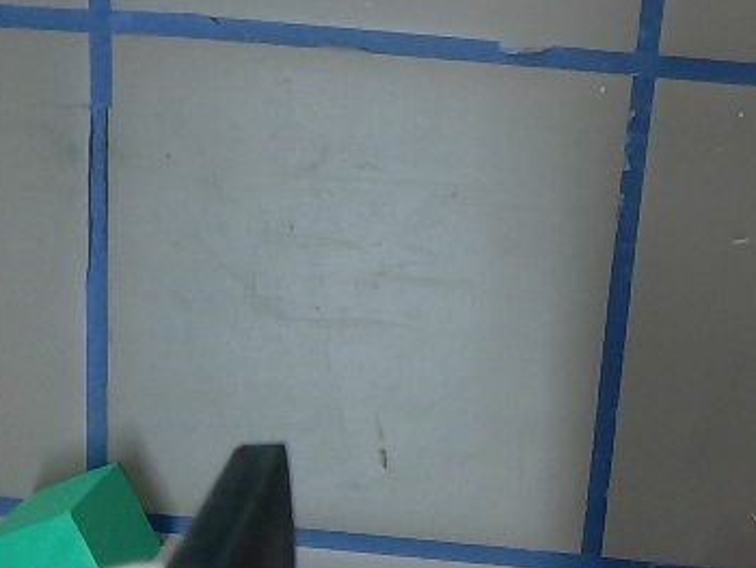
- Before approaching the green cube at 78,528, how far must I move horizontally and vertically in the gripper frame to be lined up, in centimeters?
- It's 20.3 cm left and 14.5 cm down in the gripper's frame.
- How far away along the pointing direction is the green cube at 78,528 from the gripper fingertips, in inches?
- Still 9.3 in.
